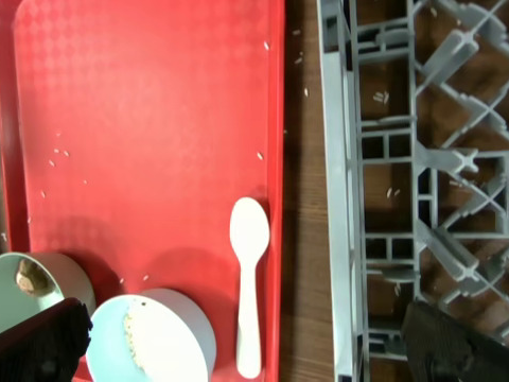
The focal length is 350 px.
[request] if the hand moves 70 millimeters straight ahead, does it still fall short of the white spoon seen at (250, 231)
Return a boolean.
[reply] true
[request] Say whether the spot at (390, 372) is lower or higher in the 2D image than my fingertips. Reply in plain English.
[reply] In the 2D image, the spot at (390, 372) appears lower than the fingertips.
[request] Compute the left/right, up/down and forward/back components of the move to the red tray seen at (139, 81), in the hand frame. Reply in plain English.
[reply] Estimate: 94 millimeters to the left, 33 millimeters up and 245 millimeters forward.
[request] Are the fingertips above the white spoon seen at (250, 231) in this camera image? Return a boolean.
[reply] False.
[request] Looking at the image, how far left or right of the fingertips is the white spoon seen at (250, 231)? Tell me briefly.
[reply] 4 millimeters to the right or so.
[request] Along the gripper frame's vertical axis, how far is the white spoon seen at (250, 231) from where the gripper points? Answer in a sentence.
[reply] The up/down offset of the white spoon seen at (250, 231) from the tool axis, in the gripper frame, is 74 millimeters down.
